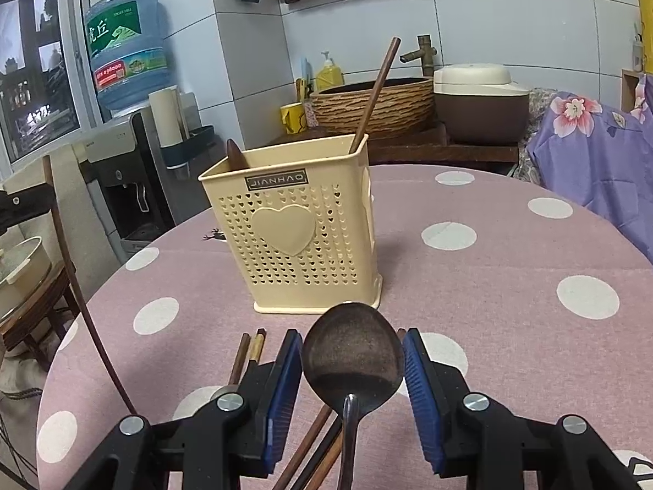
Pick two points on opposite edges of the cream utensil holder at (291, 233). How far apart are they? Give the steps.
Real size ~ 16.7 cm
Opposite edges: (281, 145), (302, 313)
Apparent size = sqrt((302 - 281)**2 + (313 - 145)**2) = 169 px
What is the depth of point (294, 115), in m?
1.132
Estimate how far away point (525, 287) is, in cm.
31.0
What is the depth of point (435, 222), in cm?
45.0
